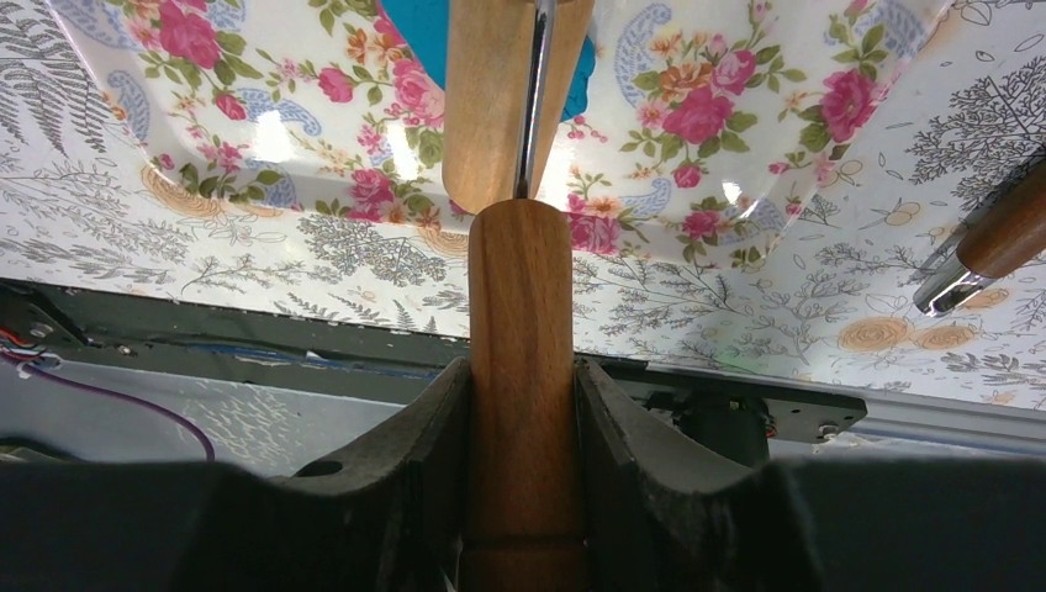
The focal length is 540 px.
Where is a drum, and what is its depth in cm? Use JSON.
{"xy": [491, 100], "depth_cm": 17.1}
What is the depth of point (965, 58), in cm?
18.6
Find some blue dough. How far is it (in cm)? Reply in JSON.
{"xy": [417, 35], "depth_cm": 19.2}
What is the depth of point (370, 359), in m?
0.417
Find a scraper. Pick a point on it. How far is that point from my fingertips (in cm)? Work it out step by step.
Where the fingertips would meet: at (525, 367), depth: about 14.9 cm
Scraper: at (988, 241), depth: about 23.2 cm
Ahead = object depth - fingertip depth = 23.2 - 14.9 = 8.3 cm
Right of the fingertips: about 20.4 cm
Down from the fingertips: about -4.5 cm
Total distance = sqrt(ahead^2 + right^2 + down^2) = sqrt(8.3^2 + 20.4^2 + (-4.5)^2) = 22.5 cm
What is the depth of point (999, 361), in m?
0.334
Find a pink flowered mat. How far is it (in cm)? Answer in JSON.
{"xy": [740, 111], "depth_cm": 21.0}
